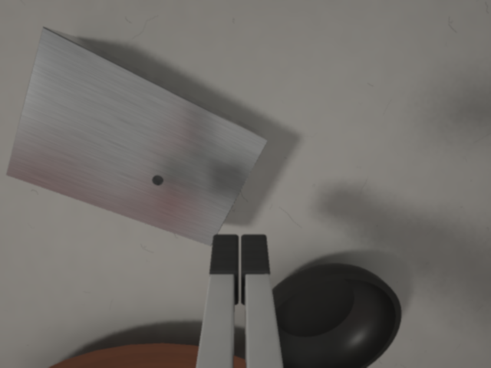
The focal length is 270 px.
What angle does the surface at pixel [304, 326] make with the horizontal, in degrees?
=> 0 deg
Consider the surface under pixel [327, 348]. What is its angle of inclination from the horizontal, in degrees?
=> 41 deg
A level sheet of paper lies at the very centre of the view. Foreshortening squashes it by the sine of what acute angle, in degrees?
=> 67 deg
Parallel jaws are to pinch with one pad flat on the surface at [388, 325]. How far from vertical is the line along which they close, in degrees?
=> 85 deg
